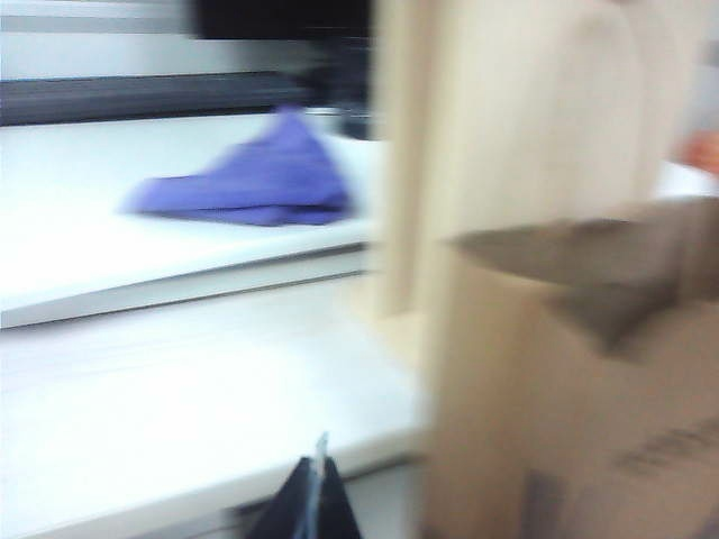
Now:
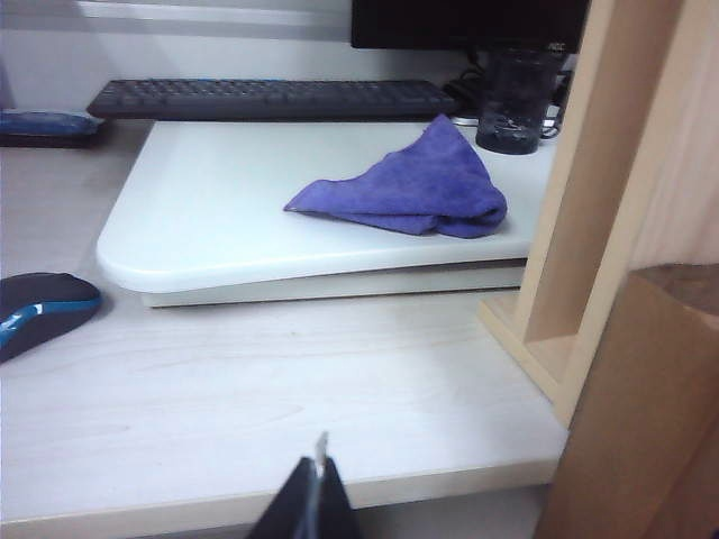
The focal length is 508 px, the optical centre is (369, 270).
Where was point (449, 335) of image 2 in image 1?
[310, 322]
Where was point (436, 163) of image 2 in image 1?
[283, 153]
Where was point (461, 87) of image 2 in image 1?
[312, 76]
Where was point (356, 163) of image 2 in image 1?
[200, 158]
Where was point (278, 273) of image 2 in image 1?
[115, 282]
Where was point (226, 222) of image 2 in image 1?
[52, 234]
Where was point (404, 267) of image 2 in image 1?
[256, 261]
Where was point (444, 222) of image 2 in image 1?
[292, 211]
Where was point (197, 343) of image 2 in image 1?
[30, 368]
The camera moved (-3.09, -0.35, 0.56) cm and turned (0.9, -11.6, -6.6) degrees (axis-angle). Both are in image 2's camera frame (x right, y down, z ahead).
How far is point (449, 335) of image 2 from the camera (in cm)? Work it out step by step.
In image 1: (310, 322)
Lens distortion: small
Without the rotation = (310, 322) rotated by (-0.9, 11.6, 6.6) degrees = (407, 329)
Shift in x = 407 − 449 = -42 px
Pixels from centre = 407 − 369 = 38 px
Depth = (focal length × move right − pixels from centre × move ahead) ÷ shift = (508 × (-3.09) − 38 × 0.56) ÷ (-42) = (-1569.72 − 21.28) ÷ (-42) = -1591 ÷ (-42) = 37.9 cm
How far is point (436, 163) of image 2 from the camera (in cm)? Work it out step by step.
In image 1: (283, 153)
Lens distortion: small
Without the rotation = (283, 153) rotated by (-0.9, 11.6, 6.6) degrees = (400, 160)
Shift in x = 400 − 436 = -36 px
Pixels from centre = 400 − 369 = 31 px
Depth = (focal length × move right − pixels from centre × move ahead) ÷ shift = (508 × (-3.09) − 31 × 0.56) ÷ (-36) = (-1569.72 − 17.36) ÷ (-36) = -1587.08 ÷ (-36) = 44.1 cm
